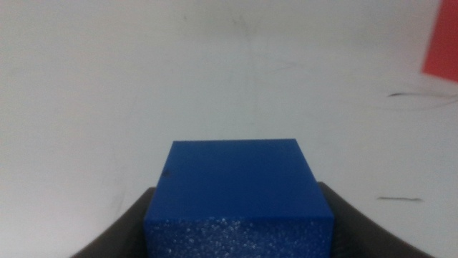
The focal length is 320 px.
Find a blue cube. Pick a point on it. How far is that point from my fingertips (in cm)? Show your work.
Where the fingertips would meet: at (239, 213), depth ≈ 11.9 cm
Blue cube: at (239, 207), depth ≈ 9.8 cm
Forward = object depth − fingertip depth = 9.8 − 11.9 = -2.1 cm
Right of the fingertips ≈ -0.1 cm
Down from the fingertips ≈ -0.7 cm
Total distance = √(forward² + right² + down²) = √((-2.1)² + (-0.1)² + (-0.7)²) = 2.2 cm
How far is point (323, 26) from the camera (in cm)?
21.1
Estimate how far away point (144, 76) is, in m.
0.207
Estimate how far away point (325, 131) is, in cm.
23.2
